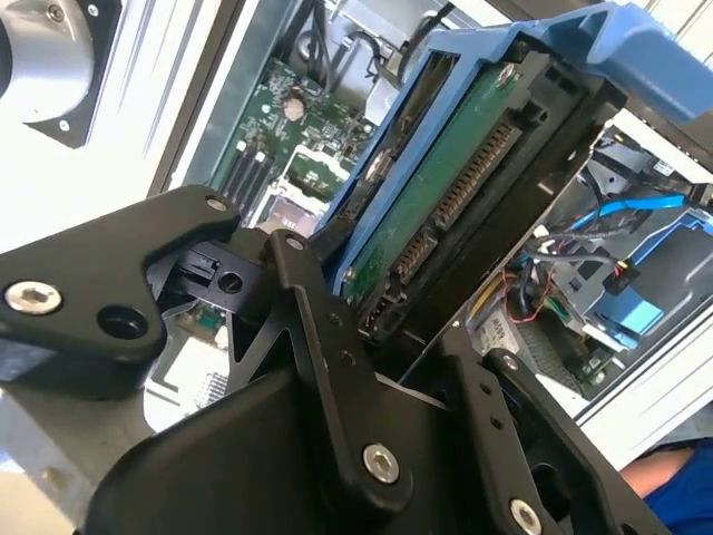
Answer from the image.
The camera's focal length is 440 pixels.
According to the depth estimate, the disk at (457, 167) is 10 centimeters from the camera.
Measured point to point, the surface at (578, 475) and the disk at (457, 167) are 7 centimeters apart.
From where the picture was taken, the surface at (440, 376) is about 11 centimeters away.
